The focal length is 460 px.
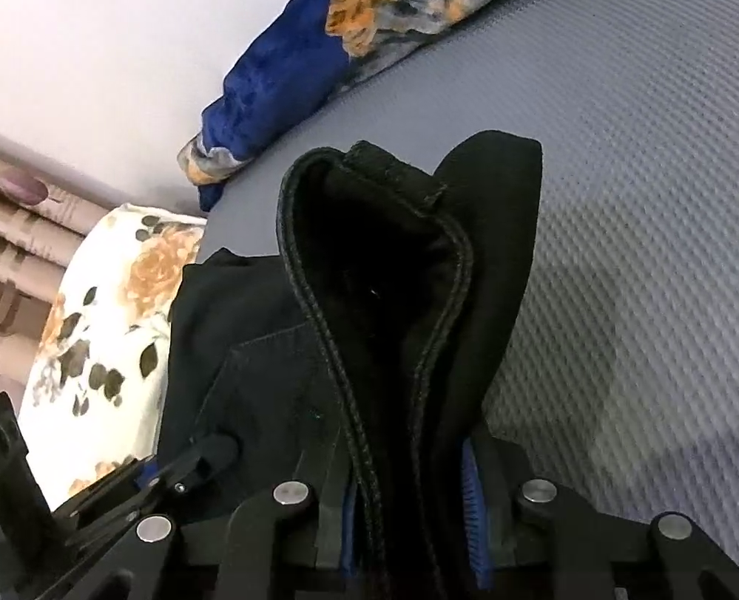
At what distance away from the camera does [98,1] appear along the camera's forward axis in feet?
1.43

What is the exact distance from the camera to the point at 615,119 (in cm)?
20.0

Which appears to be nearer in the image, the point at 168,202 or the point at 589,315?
the point at 589,315

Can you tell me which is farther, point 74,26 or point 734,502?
point 74,26

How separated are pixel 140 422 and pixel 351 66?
54.8 cm

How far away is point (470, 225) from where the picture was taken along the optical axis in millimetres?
111

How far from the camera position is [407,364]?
0.10 meters

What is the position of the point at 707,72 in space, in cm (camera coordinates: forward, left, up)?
(16.0, -16.6, 11.4)

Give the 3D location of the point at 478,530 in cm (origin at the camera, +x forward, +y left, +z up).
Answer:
(6.9, -1.8, -4.0)

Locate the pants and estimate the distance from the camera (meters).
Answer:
(405, 304), 0.113 meters

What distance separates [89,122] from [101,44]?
23.8 centimetres

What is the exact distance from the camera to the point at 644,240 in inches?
6.81

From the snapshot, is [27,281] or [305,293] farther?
[27,281]

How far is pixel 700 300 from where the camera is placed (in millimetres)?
146

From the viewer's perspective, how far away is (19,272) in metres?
0.79

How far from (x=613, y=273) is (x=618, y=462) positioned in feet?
0.27

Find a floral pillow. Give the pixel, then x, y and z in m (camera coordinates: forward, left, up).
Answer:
(109, 348), at (0.656, 0.424, -0.080)

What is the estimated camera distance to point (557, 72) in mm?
239

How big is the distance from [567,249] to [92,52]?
28.13 inches
